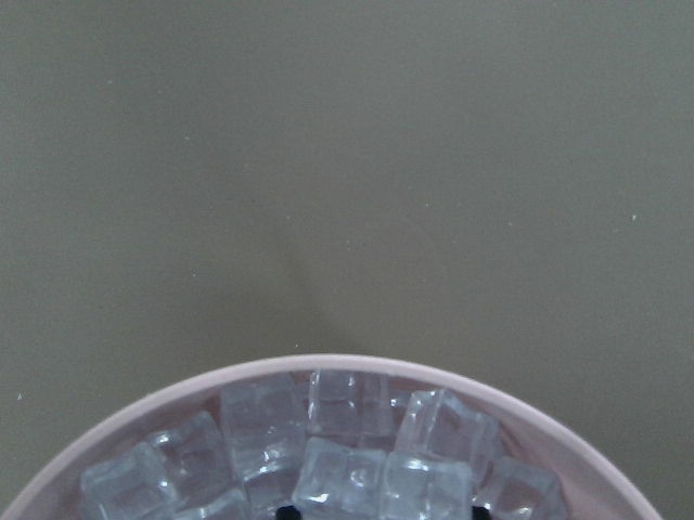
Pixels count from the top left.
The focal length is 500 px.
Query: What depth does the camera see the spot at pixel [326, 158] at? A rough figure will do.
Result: about 22 centimeters
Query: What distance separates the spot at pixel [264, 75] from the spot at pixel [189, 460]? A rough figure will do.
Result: about 16 centimeters
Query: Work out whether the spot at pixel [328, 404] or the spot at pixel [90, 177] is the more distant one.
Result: the spot at pixel [90, 177]
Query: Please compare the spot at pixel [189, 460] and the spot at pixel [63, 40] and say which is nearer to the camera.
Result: the spot at pixel [189, 460]
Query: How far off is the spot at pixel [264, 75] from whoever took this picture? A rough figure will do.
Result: about 22 centimeters
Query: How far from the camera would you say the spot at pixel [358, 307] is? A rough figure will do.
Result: about 22 centimeters
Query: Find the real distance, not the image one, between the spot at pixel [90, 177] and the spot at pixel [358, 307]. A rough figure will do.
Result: about 13 centimeters
